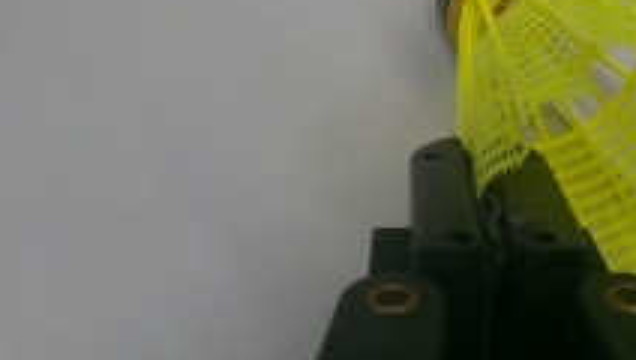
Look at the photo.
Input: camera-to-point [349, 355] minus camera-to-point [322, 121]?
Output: Roughly -3 inches.
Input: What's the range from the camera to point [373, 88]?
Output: Around 5 inches.
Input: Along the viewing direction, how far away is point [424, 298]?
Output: 3 inches from the camera.
